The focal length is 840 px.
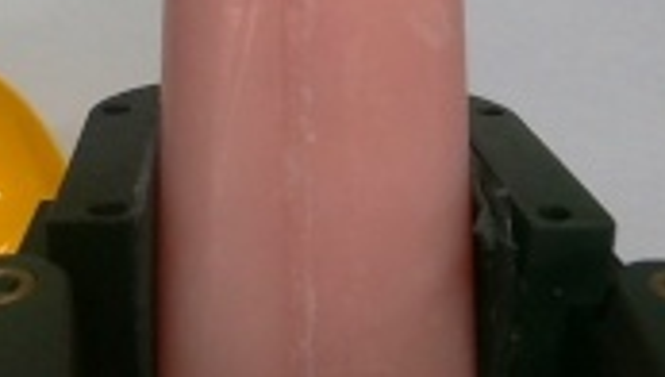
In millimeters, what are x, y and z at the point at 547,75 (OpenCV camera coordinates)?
(69, -37, 281)

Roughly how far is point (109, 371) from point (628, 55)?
247 millimetres

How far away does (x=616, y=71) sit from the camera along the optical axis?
11.18 inches

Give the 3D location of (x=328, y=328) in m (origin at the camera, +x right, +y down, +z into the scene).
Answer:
(-0.001, 0.012, 0.072)

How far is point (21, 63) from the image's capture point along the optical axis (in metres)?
0.259

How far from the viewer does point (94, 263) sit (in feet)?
0.245

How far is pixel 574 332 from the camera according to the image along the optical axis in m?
0.079

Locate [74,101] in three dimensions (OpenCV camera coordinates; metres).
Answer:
(-0.082, -0.027, 0.257)

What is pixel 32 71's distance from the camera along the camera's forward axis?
258 mm

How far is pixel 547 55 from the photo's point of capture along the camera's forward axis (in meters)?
0.283

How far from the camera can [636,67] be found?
28.5cm

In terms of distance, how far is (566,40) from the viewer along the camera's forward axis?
28.6 centimetres

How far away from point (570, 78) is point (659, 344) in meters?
0.223

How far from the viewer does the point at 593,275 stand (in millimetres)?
77
